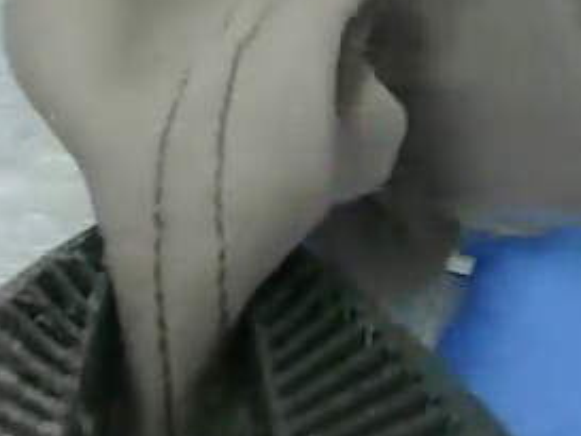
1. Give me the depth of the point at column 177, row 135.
Approximately 11.0 centimetres.
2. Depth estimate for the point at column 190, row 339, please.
Looks like 11.6 centimetres.
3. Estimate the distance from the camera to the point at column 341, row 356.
That's 10.6 centimetres.
